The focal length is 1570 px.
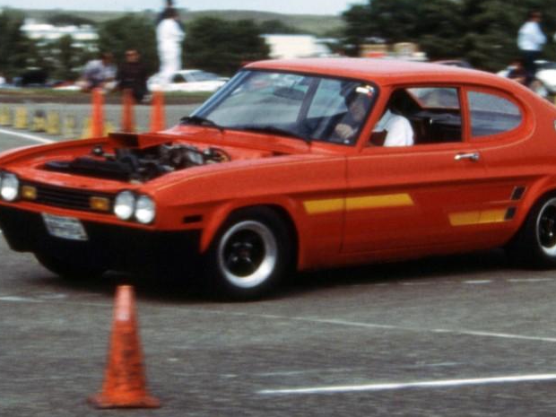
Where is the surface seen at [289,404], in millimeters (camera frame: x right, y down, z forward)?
(45, 797, 6375)

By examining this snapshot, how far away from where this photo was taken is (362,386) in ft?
22.3

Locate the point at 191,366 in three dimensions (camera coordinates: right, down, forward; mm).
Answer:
(-395, 720, 7170)

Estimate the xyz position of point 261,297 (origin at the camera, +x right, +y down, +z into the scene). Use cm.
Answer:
(-10, 52, 919)

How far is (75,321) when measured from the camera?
8354 millimetres

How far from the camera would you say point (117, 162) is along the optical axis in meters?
9.19

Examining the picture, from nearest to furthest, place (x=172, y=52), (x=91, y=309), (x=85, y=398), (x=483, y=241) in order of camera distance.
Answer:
1. (x=85, y=398)
2. (x=91, y=309)
3. (x=483, y=241)
4. (x=172, y=52)

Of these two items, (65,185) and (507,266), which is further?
(507,266)

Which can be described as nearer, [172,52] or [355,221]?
[355,221]

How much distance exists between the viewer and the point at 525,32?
2864cm

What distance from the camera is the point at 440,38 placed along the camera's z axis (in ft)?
229

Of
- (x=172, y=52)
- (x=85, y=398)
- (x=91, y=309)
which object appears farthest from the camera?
(x=172, y=52)

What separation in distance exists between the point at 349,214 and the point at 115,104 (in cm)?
2481

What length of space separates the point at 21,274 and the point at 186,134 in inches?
55.0

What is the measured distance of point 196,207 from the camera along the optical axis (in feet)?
28.4

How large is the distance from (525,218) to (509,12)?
53.4 metres

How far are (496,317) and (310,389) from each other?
7.87 feet

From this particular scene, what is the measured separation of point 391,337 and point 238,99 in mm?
2818

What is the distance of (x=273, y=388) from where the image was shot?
6688 mm

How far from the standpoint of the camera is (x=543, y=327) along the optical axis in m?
8.50

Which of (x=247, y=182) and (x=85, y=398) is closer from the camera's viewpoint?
(x=85, y=398)

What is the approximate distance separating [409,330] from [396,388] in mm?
1562

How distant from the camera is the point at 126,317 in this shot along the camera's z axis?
6.28 metres
